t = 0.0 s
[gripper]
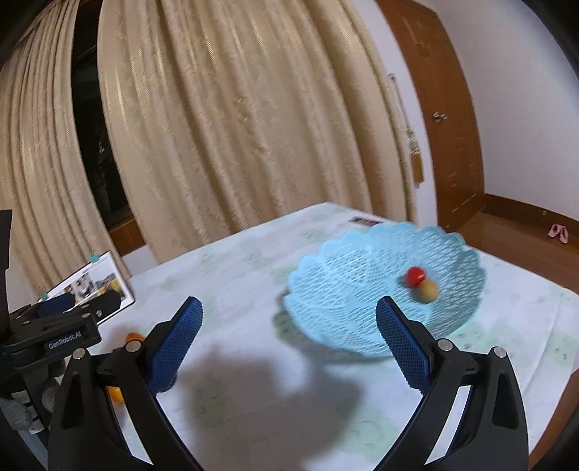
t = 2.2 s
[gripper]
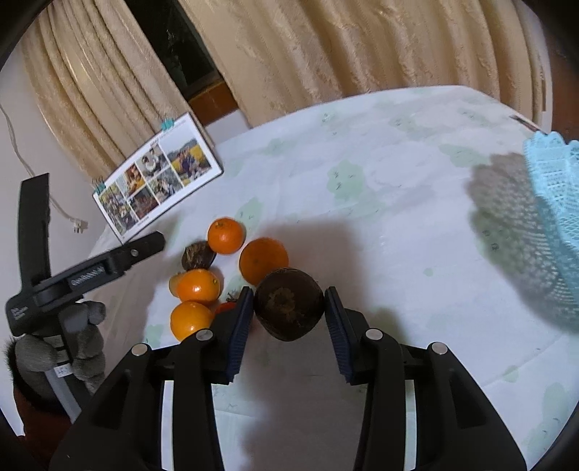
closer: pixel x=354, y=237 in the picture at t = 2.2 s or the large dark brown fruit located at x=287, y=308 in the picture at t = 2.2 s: The large dark brown fruit located at x=287, y=308 in the picture at t = 2.2 s
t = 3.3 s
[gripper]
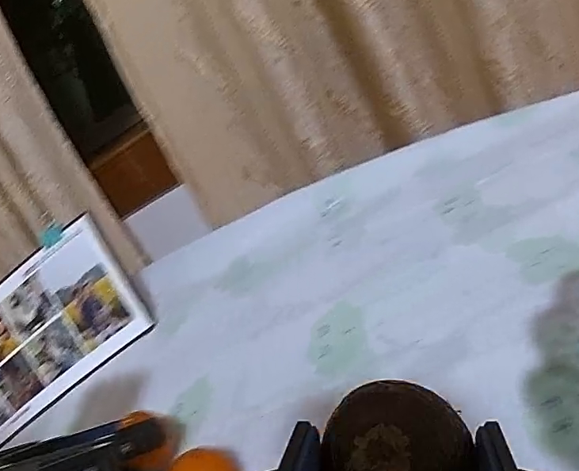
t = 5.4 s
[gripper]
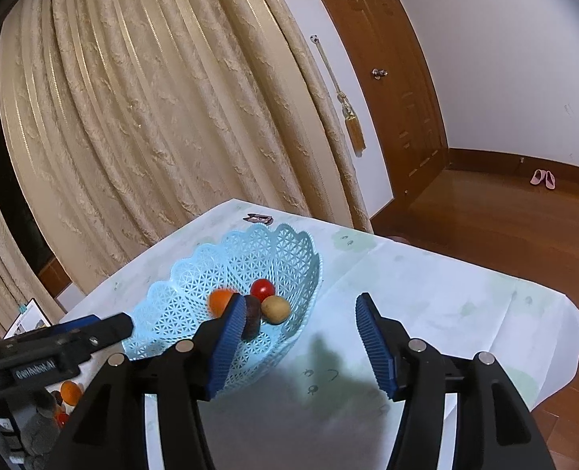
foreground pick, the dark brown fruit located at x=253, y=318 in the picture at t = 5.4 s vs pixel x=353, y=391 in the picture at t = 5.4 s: Pixel x=353, y=391 in the picture at t = 5.4 s
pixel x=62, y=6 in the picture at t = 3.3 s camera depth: 64.6 inches
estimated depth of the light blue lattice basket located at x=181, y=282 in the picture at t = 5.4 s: 11.1 inches
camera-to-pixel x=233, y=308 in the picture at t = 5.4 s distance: 4.1 inches
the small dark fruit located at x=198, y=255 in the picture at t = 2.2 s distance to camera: 8.7 inches
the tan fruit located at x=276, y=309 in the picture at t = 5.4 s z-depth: 8.1 inches
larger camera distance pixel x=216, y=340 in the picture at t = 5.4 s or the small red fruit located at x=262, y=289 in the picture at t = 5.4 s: The small red fruit located at x=262, y=289 in the picture at t = 5.4 s
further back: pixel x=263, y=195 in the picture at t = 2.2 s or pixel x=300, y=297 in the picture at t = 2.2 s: Pixel x=263, y=195 in the picture at t = 2.2 s
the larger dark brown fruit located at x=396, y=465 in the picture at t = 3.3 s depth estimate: 4.0 inches
